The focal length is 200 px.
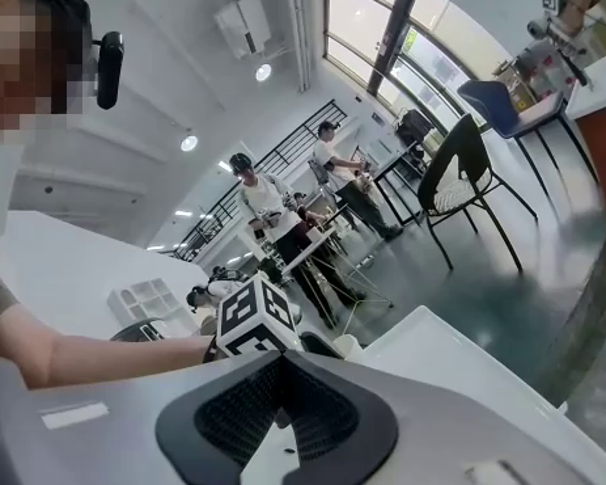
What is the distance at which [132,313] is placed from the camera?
194.5 cm

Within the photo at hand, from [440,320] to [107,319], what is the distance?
3.22 meters

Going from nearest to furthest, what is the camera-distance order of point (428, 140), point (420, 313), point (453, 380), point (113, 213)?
1. point (453, 380)
2. point (420, 313)
3. point (428, 140)
4. point (113, 213)

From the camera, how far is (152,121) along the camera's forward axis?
167.54 inches

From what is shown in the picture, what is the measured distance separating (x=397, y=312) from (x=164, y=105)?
6723 mm

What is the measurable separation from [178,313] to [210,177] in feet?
18.11

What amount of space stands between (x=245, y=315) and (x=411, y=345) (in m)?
0.28

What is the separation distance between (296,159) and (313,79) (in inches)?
113.78

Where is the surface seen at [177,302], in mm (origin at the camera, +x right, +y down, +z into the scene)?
(-2083, 979, 2823)

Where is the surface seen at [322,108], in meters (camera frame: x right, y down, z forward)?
(0.694, -4.368, 5.839)

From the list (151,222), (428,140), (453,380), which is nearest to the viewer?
(453,380)

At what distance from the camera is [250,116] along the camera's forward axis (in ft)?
19.45

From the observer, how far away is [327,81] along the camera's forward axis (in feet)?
16.97

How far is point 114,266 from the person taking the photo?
7.653 ft

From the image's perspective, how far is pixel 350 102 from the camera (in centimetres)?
522.4

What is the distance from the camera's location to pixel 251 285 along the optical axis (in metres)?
0.21

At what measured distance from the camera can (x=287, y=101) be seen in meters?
5.93

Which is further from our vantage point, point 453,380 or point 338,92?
point 338,92

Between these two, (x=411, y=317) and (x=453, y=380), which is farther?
(x=411, y=317)

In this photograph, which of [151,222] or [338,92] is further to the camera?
[151,222]

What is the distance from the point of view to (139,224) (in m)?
6.18

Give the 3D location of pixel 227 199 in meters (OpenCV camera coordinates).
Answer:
(-2.822, -1.626, 7.034)

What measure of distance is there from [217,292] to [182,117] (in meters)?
5.62
